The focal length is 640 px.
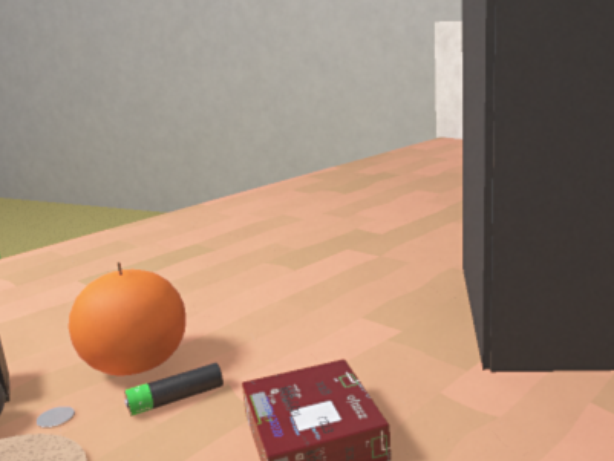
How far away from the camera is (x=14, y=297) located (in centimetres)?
69.2

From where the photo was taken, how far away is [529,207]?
0.42 m

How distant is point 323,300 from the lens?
24.26 inches

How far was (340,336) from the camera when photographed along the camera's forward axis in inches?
21.44

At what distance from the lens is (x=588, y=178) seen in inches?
16.14

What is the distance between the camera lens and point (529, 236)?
1.407ft

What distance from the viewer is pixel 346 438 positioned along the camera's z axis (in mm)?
371

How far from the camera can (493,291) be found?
1.462ft

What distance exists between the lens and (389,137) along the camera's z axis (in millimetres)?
2757
